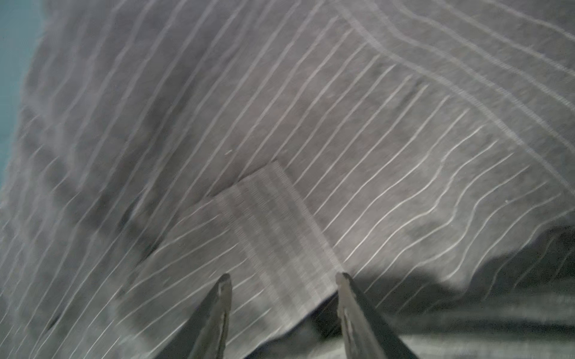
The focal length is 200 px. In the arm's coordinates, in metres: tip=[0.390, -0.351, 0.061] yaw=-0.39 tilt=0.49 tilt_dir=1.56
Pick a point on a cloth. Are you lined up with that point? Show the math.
Cloth: pixel (406, 106)
Going straight down, the gripper lands at: (294, 257)
Gap right in the image ≈ 0.068 m
Gap up in the image ≈ 0.090 m
Image right, in the arm's axes = (cos(yaw), sin(yaw)) = (cos(-0.39), sin(-0.39)) = (0.925, -0.380)
Image up, in the arm's axes = (-sin(yaw), cos(yaw)) = (0.380, 0.925)
Move = gap right × image right + gap up × image up = 0.068 × (0.925, -0.380) + 0.090 × (0.380, 0.925) = (0.097, 0.057) m
Goal = tip + move = (0.390, -0.351) + (0.097, 0.057) = (0.487, -0.294) m
Length of the move = √(0.097² + 0.057²) = 0.113 m
Lined up (within 0.02 m)? 0.113 ≥ 0.02, so no
